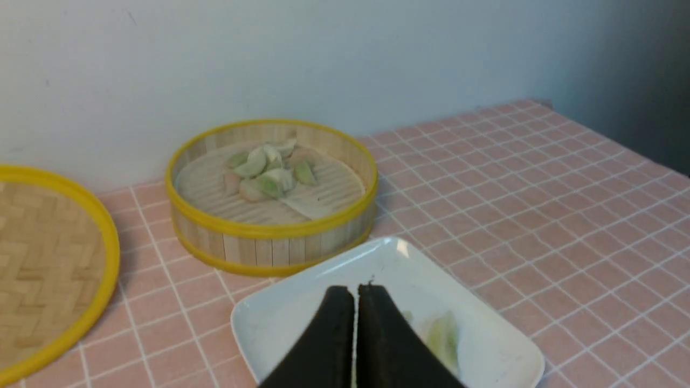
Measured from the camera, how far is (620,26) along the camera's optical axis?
1.04 metres

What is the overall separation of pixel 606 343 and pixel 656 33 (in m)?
0.94

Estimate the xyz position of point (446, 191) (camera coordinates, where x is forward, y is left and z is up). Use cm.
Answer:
(70.8, -14.4, 1.3)

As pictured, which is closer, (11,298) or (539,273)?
(11,298)

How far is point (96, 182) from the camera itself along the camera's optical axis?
0.64 m

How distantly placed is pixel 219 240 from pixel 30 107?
26.5cm

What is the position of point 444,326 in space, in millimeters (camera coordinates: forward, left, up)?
(492, -99, -128)

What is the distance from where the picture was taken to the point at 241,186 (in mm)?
606

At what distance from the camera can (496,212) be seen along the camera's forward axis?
26.44 inches

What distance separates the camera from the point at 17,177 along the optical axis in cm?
54.8

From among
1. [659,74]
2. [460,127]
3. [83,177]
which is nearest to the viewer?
[83,177]

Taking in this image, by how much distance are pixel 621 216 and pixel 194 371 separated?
23.27 inches

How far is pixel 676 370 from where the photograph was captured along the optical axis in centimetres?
47.8

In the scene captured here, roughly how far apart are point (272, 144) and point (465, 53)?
397 millimetres

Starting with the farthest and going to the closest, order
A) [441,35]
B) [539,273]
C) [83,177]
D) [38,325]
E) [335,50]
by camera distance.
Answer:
[441,35] > [335,50] > [83,177] > [539,273] > [38,325]

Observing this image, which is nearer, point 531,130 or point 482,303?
point 482,303

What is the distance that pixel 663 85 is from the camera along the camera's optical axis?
130.2 centimetres

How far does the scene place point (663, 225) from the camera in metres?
0.68

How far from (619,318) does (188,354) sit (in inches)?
17.67

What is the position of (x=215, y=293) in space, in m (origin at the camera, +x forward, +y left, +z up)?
(0.518, 0.140, -0.100)

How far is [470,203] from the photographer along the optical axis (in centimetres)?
68.7

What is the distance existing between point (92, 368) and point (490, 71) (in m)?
0.79
